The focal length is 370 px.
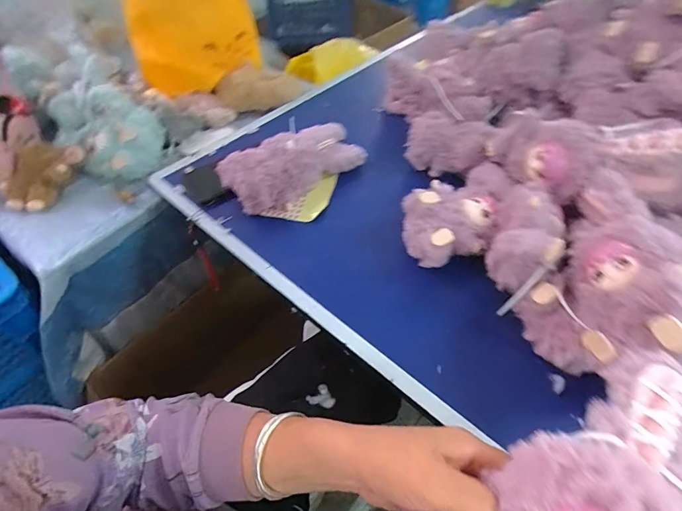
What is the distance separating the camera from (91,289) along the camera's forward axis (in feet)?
1.953

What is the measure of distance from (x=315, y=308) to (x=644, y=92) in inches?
20.33

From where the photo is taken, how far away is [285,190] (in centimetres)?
55.1

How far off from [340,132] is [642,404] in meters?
0.535

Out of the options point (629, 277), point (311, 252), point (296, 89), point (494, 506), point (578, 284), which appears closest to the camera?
point (494, 506)

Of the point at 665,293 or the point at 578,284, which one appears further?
the point at 578,284

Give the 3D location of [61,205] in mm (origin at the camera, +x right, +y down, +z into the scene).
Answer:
(-440, -79, 585)

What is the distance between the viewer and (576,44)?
56.4 cm

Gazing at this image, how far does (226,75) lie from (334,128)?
276 millimetres

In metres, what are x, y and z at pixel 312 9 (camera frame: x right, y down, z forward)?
(-0.108, -0.942, 1.425)

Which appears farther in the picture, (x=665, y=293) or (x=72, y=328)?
(x=72, y=328)

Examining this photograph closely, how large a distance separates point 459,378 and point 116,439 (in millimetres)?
371

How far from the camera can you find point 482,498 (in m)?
0.226

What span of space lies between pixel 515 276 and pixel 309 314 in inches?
9.38

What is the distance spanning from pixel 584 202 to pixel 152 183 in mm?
615

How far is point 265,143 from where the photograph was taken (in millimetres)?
568

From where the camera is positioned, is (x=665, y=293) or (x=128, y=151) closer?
(x=665, y=293)

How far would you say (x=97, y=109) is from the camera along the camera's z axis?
62.8 cm

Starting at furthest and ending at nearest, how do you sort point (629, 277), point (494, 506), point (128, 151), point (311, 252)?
point (128, 151)
point (311, 252)
point (629, 277)
point (494, 506)

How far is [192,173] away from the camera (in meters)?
0.595

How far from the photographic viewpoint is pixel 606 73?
553 mm

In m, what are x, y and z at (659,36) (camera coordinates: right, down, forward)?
(0.447, -0.308, 0.522)

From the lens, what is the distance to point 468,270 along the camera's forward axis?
0.481 meters
